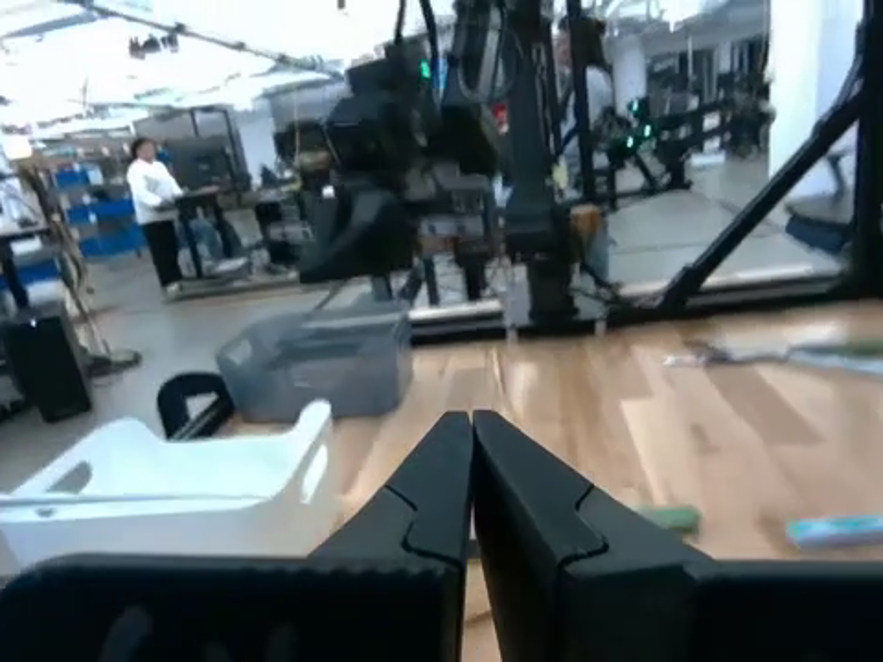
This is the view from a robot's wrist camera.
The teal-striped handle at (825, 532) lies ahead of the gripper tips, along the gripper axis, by 17.3 cm.
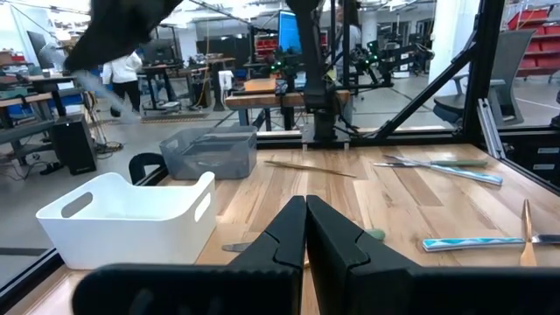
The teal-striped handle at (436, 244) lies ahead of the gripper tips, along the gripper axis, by 19.0 cm.
